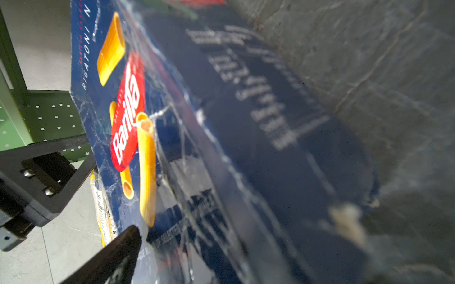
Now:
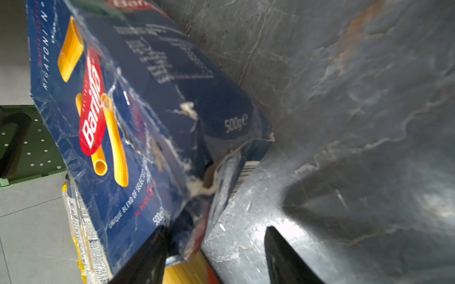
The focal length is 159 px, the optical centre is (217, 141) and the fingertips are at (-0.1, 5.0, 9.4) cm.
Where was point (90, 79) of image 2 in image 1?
[126, 90]
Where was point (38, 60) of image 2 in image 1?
[79, 59]
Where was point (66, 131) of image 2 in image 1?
[100, 137]
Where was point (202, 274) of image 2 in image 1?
out of view
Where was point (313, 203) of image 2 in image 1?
out of view
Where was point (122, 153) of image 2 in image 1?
[152, 189]
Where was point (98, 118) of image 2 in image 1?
[128, 136]
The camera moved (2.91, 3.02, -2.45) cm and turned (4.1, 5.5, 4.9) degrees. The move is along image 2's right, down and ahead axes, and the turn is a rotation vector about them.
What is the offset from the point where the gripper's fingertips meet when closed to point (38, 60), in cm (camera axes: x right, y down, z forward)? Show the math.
In image 1: (79, 59)
Lens distortion: small
Without the rotation = (79, 59) rotated by (-4.1, -5.5, -4.9) degrees = (48, 79)
Shift in y = 79 - 60 = 19 px
Pixels from centre = 79 - 141 = -62 px
Depth = (focal length * move down - pixels from centre * move ahead) / shift = (159 * 3.02 - (-62) * (-2.45)) / 19 = (480.18 - 151.9) / 19 = 328.28 / 19 = 17.3 cm
Right of the camera: about -19.5 cm
Down from the camera: about -8.3 cm
From the fingertips = (right, down, depth) - fingertips = (-19.5, -8.3, 17.3) - (-0.1, 5.0, 9.4) = (-19.4, -13.3, 7.9) cm
Is that point where the fingertips would close? no
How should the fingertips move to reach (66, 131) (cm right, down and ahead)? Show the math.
In image 1: (100, 137)
Lens distortion: small
Without the rotation = (100, 137) rotated by (-4.1, -5.5, -4.9) degrees = (75, 160)
Shift in y = 160 - 131 = 29 px
Pixels from centre = 160 - 141 = 19 px
Depth = (focal length * move down - pixels from centre * move ahead) / shift = (159 * 3.02 - 19 * (-2.45)) / 29 = (480.18 - (-46.55)) / 29 = 526.73 / 29 = 18.2 cm
Right of the camera = (x - centre x) * depth / focal length = (66 - 217) * 18.2 / 159 = -17.3 cm
Down from the camera = (y - centre y) * depth / focal length = (131 - 141) * 18.2 / 159 = -1.1 cm
From the fingertips = (right, down, depth) - fingertips = (-17.3, -1.1, 18.2) - (-0.1, 5.0, 9.4) = (-17.2, -6.1, 8.8) cm
Is that point where the fingertips would close? no
